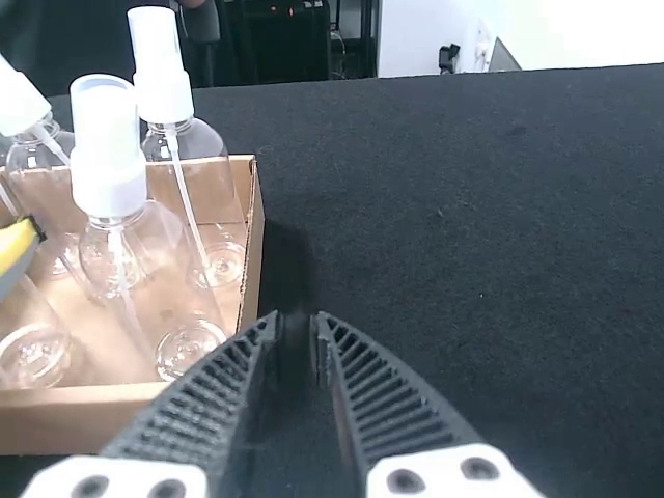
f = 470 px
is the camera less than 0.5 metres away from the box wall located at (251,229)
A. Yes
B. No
A.
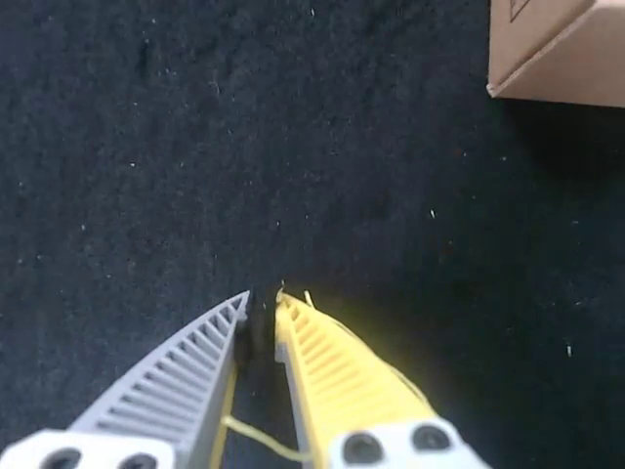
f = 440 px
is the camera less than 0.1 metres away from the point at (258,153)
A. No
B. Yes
A.
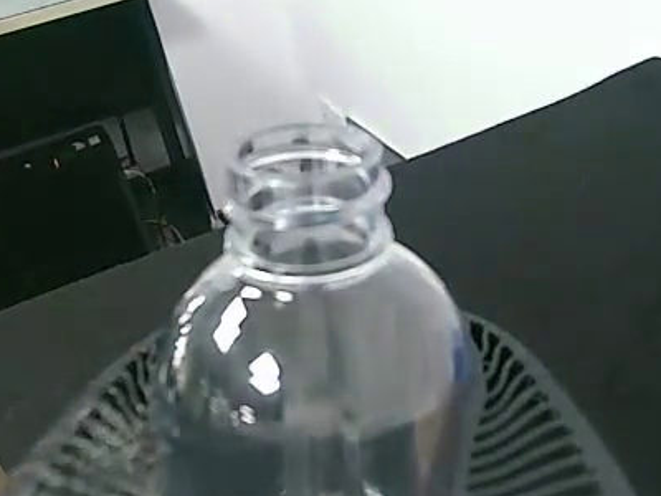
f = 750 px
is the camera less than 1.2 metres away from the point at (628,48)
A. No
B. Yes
B.
